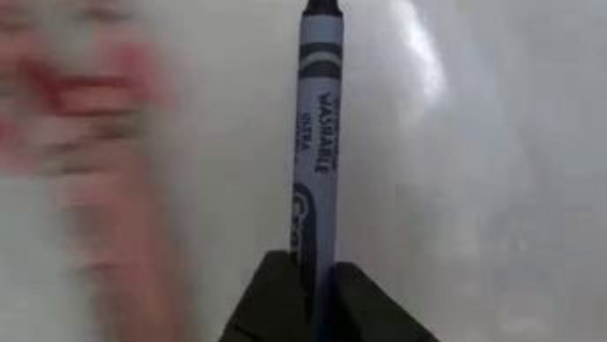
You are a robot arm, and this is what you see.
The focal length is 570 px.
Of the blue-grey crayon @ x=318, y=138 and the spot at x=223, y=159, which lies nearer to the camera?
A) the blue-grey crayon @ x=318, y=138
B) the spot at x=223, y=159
A)

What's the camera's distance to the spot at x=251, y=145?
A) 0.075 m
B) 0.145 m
B)

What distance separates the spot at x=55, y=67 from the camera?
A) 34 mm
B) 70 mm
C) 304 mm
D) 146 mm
D)

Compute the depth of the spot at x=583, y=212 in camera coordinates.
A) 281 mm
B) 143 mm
B)

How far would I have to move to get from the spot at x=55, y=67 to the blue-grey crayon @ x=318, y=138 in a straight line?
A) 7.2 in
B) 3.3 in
B)

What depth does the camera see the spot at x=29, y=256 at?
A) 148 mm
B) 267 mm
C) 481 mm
A)

